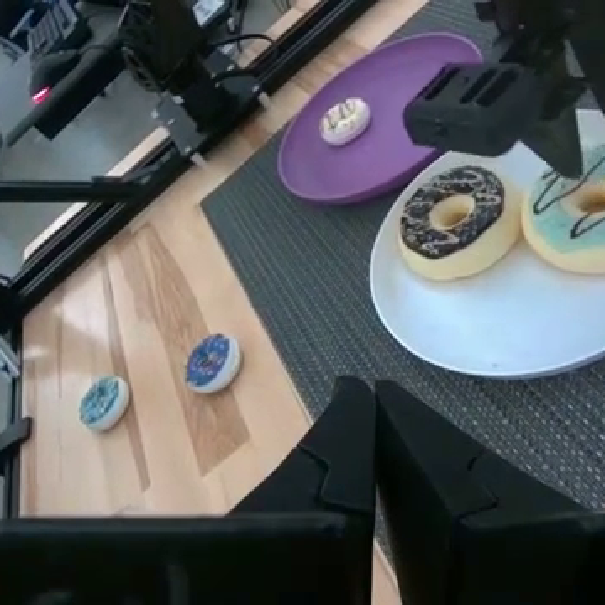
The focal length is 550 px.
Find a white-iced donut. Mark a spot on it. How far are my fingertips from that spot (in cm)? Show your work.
Where the fingertips would meet: pixel (371, 399), depth ≈ 10.9 cm
White-iced donut: pixel (345, 120), depth ≈ 49.9 cm
Ahead = object depth − fingertip depth = 49.9 − 10.9 = 39.0 cm
Right of the fingertips ≈ 1.4 cm
Down from the fingertips ≈ -19.0 cm
Straight-line distance = √(ahead² + right² + down²) = √(39.0² + 1.4² + (-19.0)²) = 43.4 cm
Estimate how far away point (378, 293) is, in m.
0.360
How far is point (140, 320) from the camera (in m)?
0.543
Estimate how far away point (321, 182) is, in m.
0.486
